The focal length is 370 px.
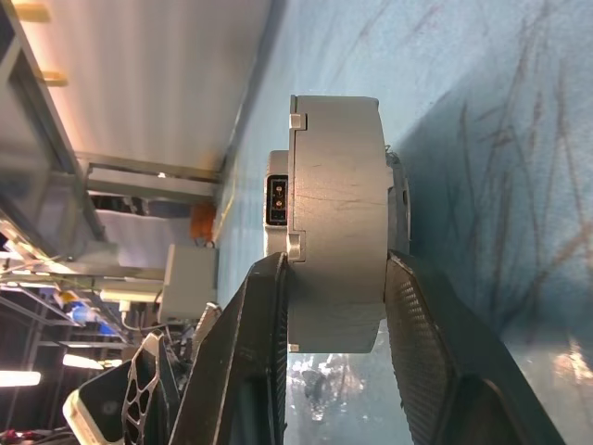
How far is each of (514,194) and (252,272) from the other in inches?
3.07

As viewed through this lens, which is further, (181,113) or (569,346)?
(181,113)

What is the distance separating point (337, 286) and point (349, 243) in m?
0.012

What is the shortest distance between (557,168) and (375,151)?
46mm

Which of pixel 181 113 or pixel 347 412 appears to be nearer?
pixel 347 412

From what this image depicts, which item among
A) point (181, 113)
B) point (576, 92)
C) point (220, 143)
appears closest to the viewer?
point (576, 92)

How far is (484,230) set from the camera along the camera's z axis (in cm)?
11.2

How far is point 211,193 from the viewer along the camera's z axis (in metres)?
1.071

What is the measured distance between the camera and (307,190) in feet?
0.312

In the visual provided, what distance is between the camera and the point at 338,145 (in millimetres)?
101

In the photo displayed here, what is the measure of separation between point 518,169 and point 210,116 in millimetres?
817

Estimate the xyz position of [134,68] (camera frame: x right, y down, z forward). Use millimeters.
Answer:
(-325, -316, 723)

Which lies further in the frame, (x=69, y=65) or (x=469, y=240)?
(x=69, y=65)

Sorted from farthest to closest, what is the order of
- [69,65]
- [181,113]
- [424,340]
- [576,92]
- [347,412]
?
[181,113] → [69,65] → [347,412] → [576,92] → [424,340]

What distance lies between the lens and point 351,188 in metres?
0.095

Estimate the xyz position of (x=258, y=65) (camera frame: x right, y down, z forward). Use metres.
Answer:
(-0.062, -0.273, 0.619)

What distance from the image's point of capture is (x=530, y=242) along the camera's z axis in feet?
0.320

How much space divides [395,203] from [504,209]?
0.033 m

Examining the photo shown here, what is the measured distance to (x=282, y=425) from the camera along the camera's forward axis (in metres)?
0.073

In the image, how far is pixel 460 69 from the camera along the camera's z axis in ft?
0.437

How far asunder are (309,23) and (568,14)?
287 mm

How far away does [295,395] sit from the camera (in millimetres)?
254

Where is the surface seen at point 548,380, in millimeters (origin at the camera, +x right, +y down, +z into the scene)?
(62, 38, 89)
